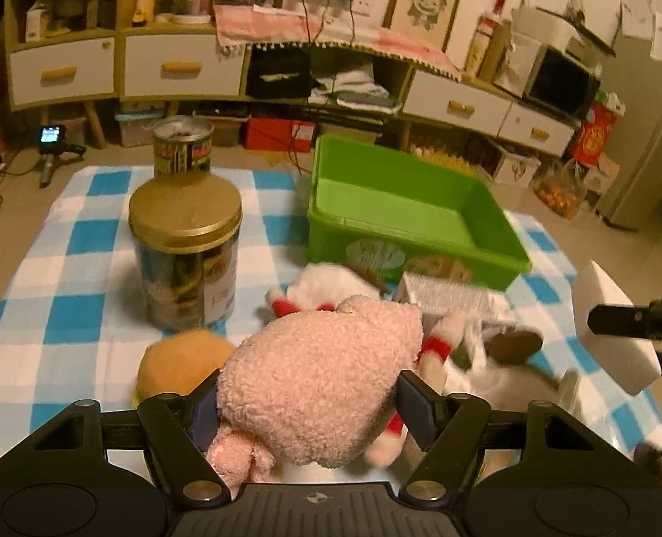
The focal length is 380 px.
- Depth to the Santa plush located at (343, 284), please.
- 30.8cm
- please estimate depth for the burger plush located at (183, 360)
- 19.2cm
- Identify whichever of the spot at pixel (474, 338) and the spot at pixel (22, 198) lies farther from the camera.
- The spot at pixel (22, 198)
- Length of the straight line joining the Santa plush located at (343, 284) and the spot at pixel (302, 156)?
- 99.2cm
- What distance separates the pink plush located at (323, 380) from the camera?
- 12.1cm
